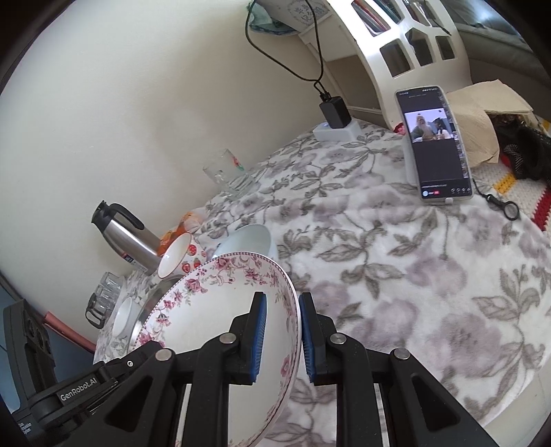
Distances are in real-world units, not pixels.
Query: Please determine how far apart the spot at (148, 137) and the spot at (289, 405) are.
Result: 72.5 cm
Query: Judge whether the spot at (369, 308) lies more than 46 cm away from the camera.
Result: No
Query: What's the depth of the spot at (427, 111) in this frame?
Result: 18.4 cm
